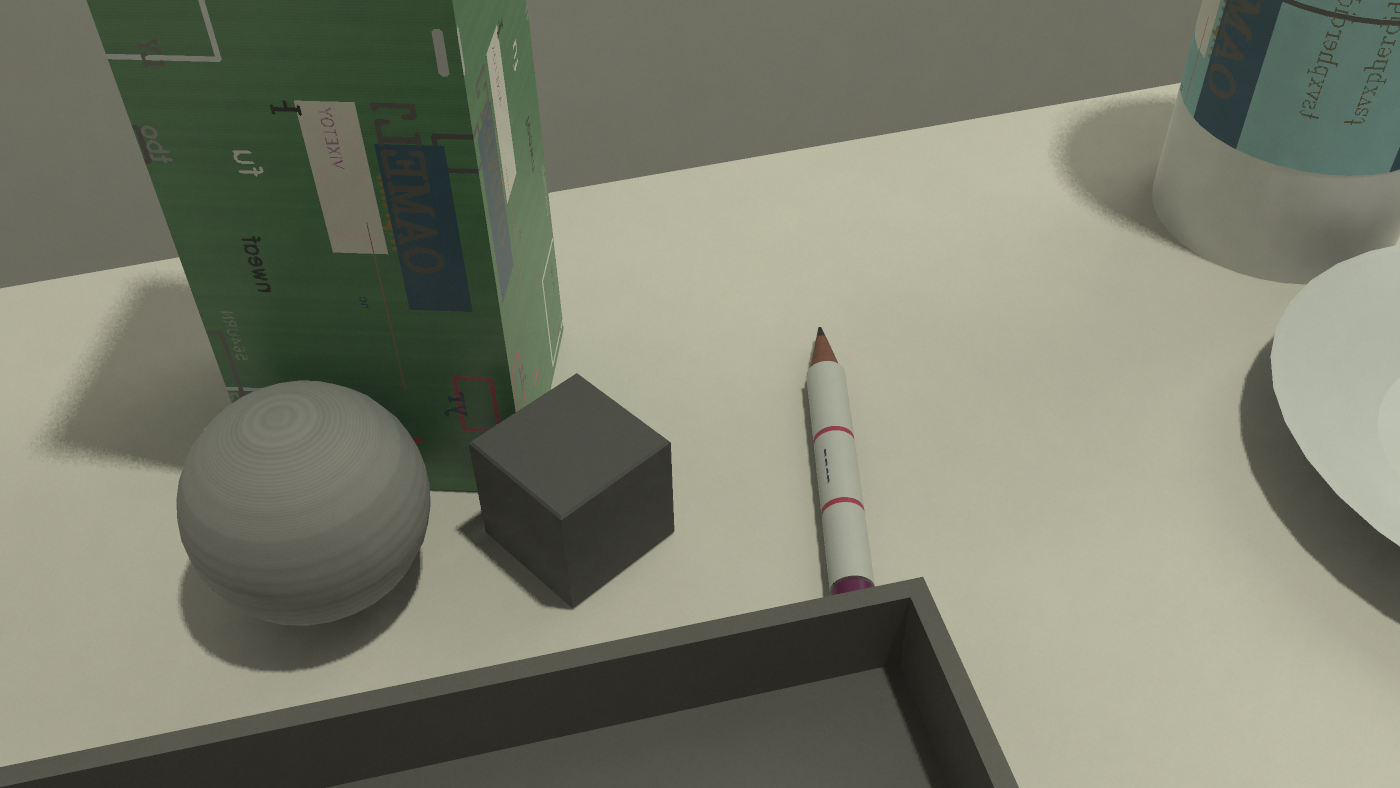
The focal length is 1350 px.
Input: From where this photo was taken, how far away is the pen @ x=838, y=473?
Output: 343 mm
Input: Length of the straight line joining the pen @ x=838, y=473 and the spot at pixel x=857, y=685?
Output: 59 mm
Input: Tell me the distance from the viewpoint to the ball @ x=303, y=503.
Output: 287 mm
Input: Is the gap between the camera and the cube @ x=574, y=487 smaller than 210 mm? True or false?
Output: false
